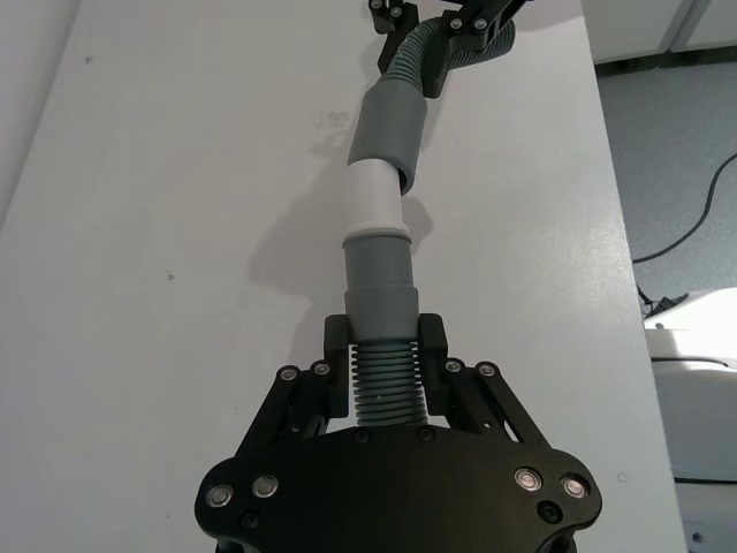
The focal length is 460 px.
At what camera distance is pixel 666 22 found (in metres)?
1.067

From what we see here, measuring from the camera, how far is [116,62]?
401 millimetres

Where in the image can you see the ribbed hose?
[386, 386]

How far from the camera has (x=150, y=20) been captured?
40.9 centimetres

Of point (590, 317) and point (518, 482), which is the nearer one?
point (518, 482)

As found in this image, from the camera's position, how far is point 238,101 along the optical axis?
1.198 ft

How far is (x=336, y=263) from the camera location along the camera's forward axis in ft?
0.997

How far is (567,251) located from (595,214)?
33mm

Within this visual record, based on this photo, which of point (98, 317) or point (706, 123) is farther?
point (706, 123)

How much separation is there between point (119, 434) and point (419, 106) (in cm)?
26.1

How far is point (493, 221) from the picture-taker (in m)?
0.298

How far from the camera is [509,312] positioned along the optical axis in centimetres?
27.9

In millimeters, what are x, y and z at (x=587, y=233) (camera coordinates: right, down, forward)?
(142, -29, 291)

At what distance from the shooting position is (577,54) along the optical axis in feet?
1.122

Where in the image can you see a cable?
[696,228]

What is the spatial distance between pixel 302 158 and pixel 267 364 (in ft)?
0.499

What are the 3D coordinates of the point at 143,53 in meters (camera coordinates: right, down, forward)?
(-0.199, -0.200, 0.398)

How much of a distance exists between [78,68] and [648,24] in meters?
1.212

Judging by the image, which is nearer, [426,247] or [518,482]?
[518,482]
